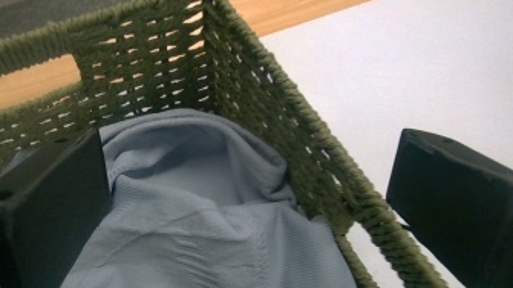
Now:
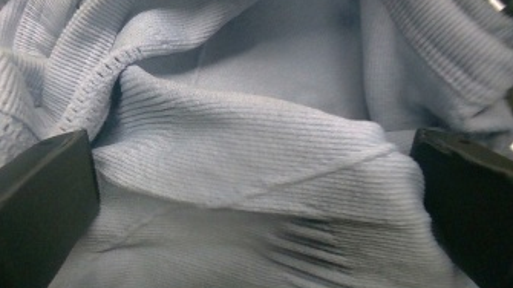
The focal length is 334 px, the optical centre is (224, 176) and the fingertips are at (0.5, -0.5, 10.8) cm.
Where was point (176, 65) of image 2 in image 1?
[142, 174]
